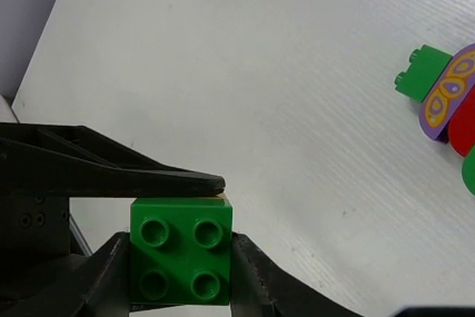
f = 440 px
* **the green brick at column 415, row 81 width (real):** 1.8 cm
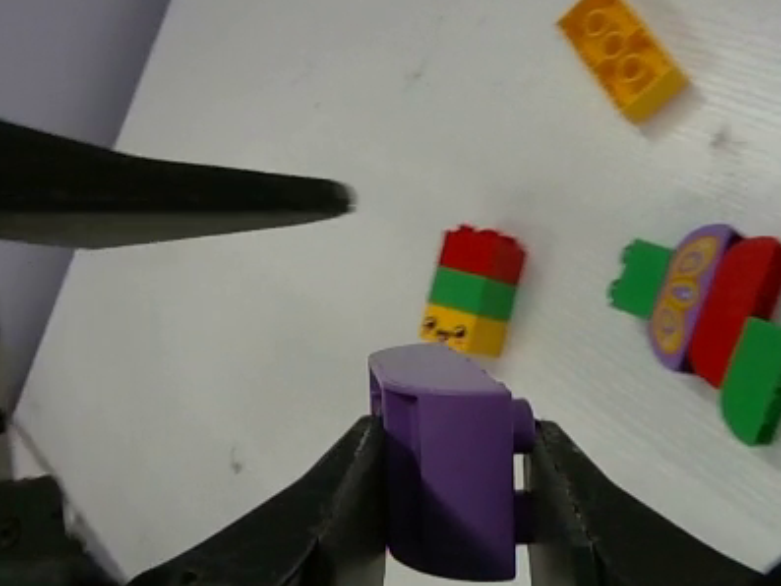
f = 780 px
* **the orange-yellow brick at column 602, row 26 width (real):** 3.1 cm
